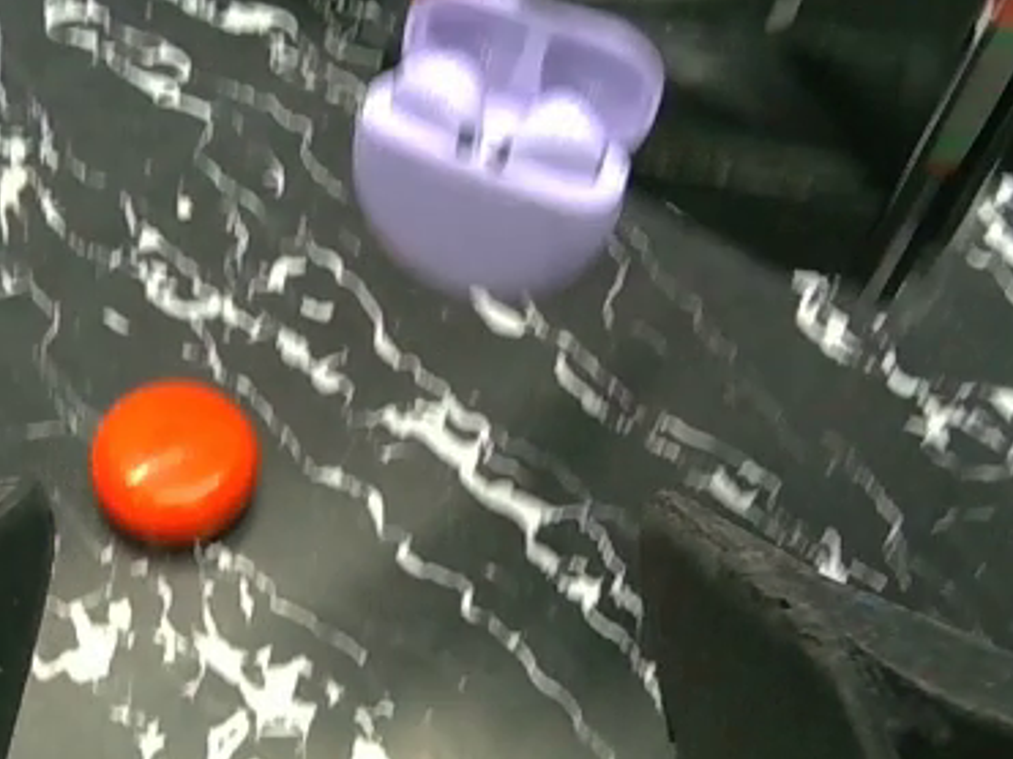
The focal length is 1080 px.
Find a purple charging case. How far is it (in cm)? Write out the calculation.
Location: (495, 143)
Edge pixels: (442, 286), (550, 0)
Span in pixels = sqrt((550 - 442)^2 + (286 - 0)^2) = 306 px
Physical span ≈ 5.4 cm
Distance = focal length * physical span / span in pixels = 1080 * 5.4 / 306 = 19.1 cm
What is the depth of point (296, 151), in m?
0.42
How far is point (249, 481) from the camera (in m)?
0.32
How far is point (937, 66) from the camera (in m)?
0.19
